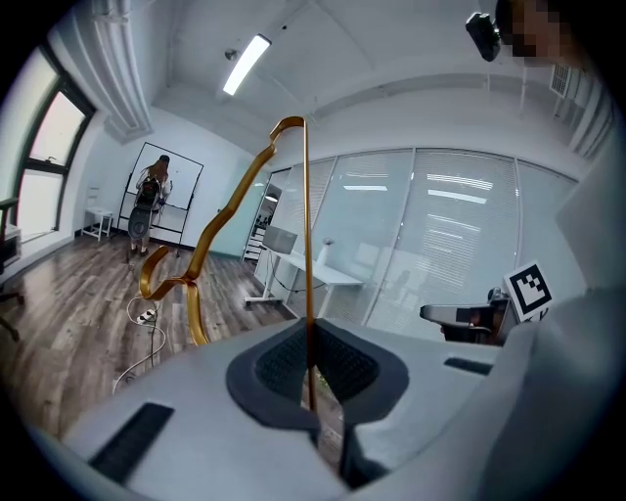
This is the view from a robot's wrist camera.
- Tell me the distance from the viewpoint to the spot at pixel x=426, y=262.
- 110.1 cm.
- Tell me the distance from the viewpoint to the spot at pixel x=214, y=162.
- 253.2 cm.
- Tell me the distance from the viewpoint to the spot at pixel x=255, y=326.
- 139.2 cm.
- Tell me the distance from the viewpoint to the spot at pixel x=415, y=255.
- 118.3 cm.
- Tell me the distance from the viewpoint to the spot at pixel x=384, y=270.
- 133.6 cm.
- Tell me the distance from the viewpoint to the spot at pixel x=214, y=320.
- 120.3 cm.
